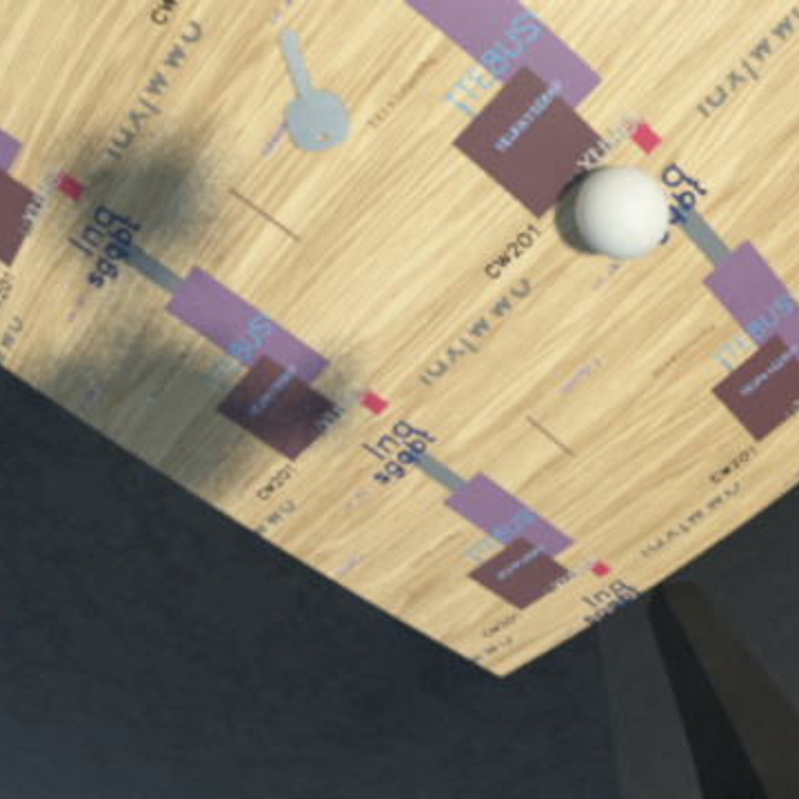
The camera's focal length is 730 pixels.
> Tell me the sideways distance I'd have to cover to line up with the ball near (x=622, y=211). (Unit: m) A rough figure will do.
Should be 0.12 m to the right.
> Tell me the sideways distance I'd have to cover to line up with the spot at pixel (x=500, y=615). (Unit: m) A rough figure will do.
Should be 0.12 m to the right.
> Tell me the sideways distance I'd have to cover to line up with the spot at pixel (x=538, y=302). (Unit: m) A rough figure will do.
Should be 0.10 m to the right.
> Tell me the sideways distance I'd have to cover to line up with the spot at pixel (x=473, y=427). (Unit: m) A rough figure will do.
Should be 0.08 m to the right.
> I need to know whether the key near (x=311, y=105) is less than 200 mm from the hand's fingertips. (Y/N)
N
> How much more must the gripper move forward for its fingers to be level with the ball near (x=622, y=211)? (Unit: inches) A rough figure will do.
7 in in the pointing direction.
